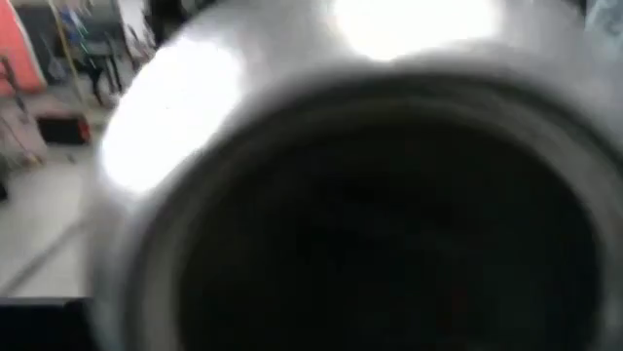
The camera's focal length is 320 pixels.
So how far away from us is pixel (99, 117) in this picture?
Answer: Around 4.84 metres
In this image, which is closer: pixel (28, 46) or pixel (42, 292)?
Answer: Pixel (42, 292)
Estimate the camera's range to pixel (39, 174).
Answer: Around 3.24 metres
